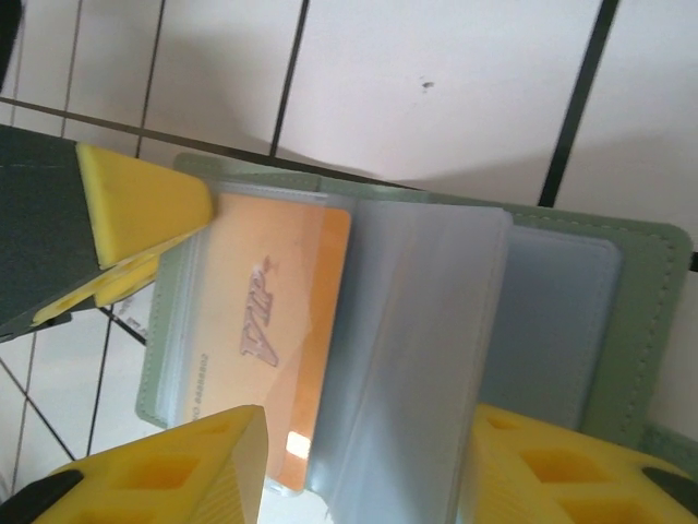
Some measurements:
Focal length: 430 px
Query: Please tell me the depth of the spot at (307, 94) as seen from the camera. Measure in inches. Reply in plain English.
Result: It's roughly 6.0 inches from the lens.
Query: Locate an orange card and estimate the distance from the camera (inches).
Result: (273, 328), 5.3 inches
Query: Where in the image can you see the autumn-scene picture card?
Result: I can't see the autumn-scene picture card here.
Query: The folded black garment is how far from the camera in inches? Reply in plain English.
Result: I'd need a view that shows the folded black garment, and this one doesn't.
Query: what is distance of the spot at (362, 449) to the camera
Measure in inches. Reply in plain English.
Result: 4.2 inches from the camera.
